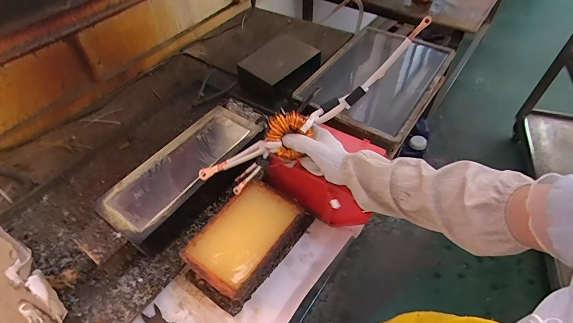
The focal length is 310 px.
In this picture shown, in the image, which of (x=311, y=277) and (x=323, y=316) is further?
(x=323, y=316)

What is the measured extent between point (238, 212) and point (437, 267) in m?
1.081

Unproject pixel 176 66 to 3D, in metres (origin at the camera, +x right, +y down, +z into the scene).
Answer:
(-0.364, -0.315, 1.022)

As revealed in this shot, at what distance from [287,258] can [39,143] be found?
716 mm

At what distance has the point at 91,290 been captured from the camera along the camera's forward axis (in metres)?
0.551

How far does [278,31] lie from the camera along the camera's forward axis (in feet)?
3.840

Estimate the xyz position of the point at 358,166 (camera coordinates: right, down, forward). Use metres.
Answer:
(0.114, 0.009, 0.487)

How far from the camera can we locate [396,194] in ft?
1.539

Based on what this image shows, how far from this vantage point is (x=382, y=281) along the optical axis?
124.7 centimetres

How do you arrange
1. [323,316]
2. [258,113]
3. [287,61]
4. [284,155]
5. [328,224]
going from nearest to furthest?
[284,155], [328,224], [258,113], [287,61], [323,316]

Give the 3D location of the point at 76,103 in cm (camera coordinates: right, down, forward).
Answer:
(-60.0, -16.6, 88.3)

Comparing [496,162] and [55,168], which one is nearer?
[55,168]

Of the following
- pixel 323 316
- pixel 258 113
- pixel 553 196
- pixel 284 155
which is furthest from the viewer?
pixel 323 316

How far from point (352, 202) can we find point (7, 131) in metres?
0.877

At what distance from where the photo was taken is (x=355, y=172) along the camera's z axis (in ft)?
1.602

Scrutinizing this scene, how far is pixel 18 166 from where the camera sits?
2.454 feet

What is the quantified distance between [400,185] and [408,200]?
25 millimetres

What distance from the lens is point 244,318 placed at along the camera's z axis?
512 millimetres

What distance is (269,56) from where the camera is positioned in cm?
87.7

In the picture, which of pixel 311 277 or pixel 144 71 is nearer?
pixel 311 277

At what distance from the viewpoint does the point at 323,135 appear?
0.536m

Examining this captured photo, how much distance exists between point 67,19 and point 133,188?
544mm

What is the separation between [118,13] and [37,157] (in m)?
0.460
